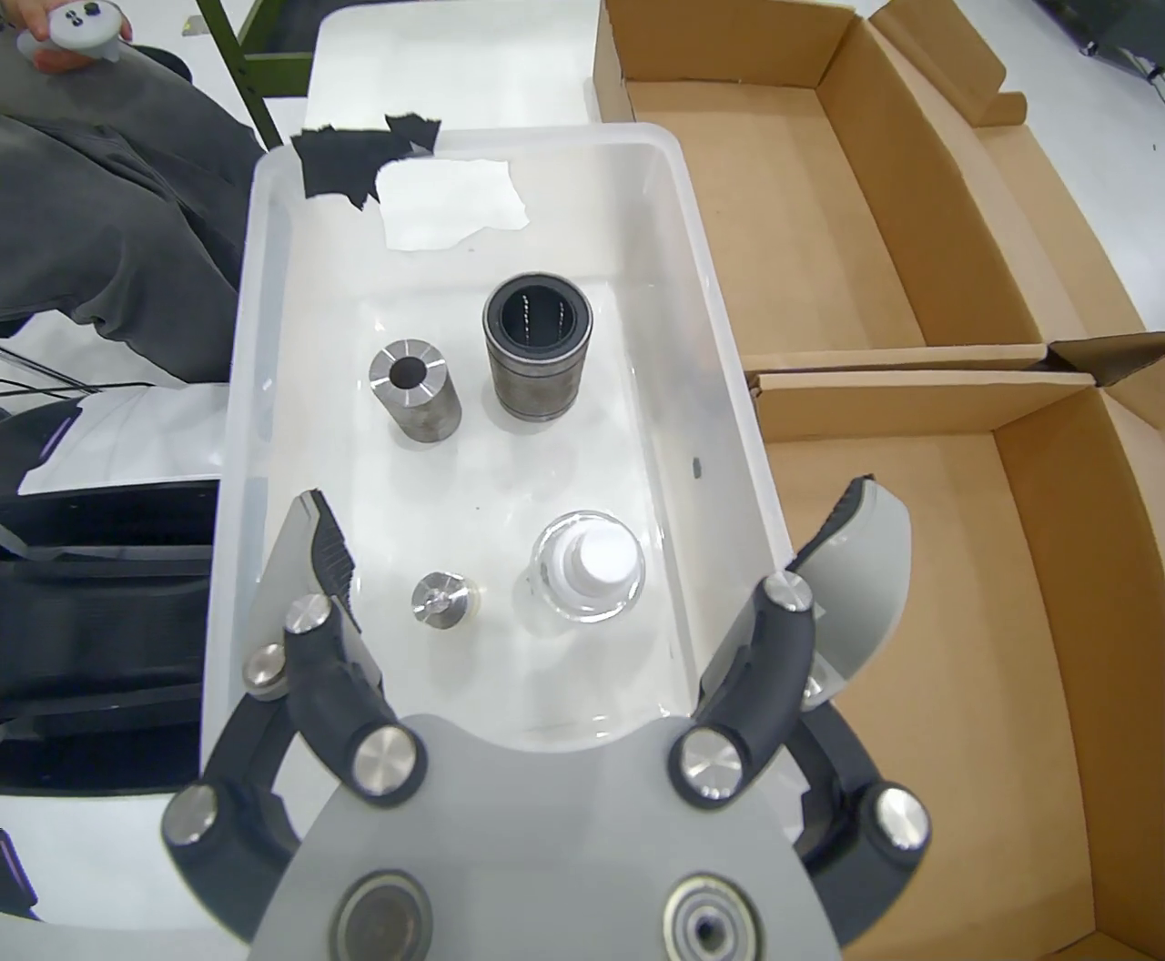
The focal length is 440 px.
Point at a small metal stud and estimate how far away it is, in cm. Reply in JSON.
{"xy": [440, 598], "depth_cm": 18.4}
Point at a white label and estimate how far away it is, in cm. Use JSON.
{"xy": [451, 204], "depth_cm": 22.7}
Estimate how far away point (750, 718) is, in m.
0.066
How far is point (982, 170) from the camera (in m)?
0.309
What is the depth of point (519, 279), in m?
0.210
